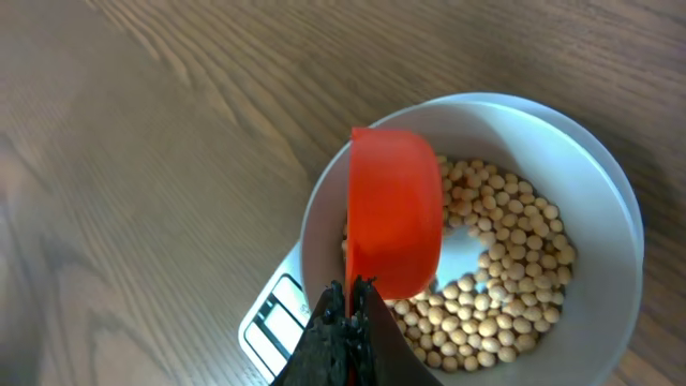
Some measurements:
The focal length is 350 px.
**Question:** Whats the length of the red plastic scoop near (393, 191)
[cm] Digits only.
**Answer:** 6

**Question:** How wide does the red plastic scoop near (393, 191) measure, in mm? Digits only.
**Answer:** 29

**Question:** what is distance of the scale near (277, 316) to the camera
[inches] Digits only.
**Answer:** 9

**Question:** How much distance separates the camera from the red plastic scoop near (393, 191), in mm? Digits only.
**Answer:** 105

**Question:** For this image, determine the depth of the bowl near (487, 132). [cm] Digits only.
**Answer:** 15

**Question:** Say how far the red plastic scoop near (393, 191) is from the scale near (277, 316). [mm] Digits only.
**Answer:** 149

